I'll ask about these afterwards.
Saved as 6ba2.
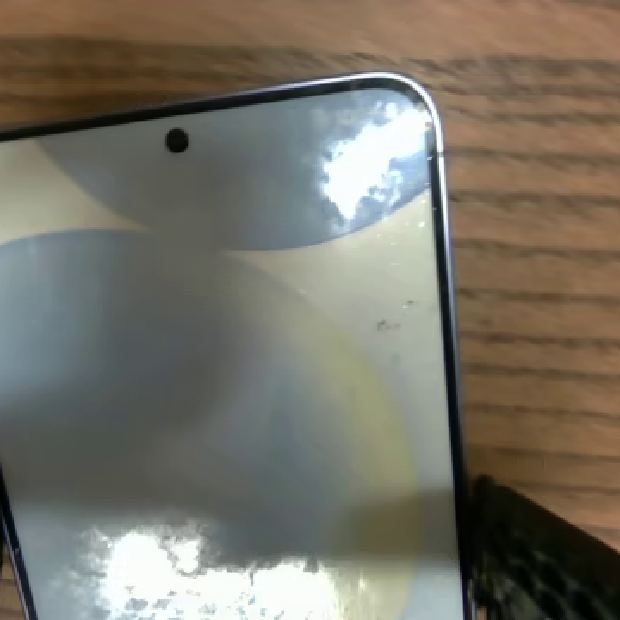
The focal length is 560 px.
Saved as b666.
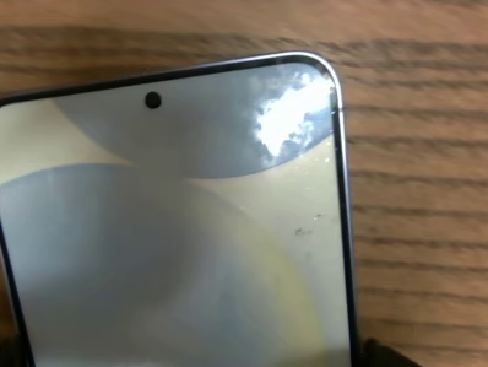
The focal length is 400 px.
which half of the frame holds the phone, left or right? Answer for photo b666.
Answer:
left
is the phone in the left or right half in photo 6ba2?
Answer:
left
